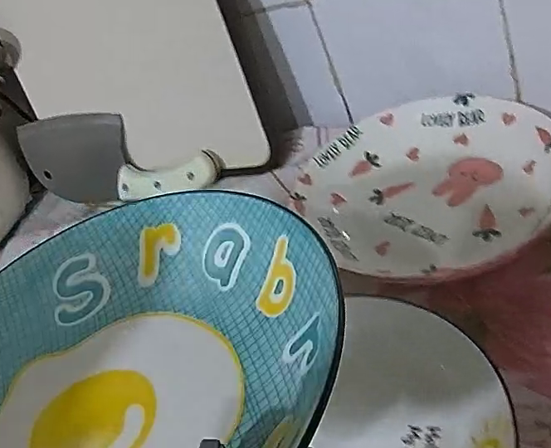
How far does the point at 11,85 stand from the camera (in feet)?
1.996

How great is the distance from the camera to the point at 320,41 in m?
0.499

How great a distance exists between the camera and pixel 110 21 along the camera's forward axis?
507mm

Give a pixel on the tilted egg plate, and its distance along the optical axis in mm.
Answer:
(127,344), 215 mm

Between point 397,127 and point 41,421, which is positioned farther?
point 397,127

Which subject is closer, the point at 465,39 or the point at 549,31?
the point at 549,31

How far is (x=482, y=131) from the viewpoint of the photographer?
0.443 m

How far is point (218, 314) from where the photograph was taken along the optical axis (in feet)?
0.676

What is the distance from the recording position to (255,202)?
0.709 feet

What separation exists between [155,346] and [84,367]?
3.0cm

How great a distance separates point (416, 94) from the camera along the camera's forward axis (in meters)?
0.497

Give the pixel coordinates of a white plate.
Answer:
[426, 401]

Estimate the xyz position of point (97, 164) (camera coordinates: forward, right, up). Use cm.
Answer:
(59.5, -17.5, 6.2)

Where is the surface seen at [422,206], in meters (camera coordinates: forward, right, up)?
(0.415, 0.100, 0.013)

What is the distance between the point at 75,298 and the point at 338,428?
0.485 feet

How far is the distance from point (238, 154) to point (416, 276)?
0.241 metres

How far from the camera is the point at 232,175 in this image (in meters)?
0.546

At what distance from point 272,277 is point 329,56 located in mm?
352

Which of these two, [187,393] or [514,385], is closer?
[187,393]
